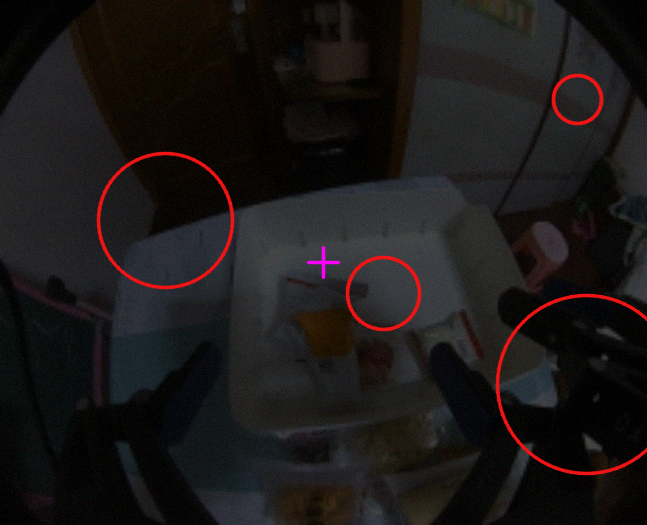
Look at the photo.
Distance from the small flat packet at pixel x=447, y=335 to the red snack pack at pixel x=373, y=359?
9.9 cm
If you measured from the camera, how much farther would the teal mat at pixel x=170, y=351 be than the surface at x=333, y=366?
6.9 cm
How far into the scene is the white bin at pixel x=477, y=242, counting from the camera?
28.7 cm
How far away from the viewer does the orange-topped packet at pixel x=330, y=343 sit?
21.0 cm
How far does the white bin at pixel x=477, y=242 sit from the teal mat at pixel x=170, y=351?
44.6 cm
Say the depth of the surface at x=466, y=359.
24.5 cm
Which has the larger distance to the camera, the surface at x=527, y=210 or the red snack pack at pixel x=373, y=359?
the surface at x=527, y=210
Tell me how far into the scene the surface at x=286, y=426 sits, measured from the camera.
17.6 cm
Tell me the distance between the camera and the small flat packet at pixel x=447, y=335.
26.1 cm
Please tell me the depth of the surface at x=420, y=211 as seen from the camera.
31.2 cm
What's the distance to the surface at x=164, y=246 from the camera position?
37.6 cm
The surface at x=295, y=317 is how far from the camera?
21.2 cm
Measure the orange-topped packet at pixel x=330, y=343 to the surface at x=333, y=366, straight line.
2.5 cm
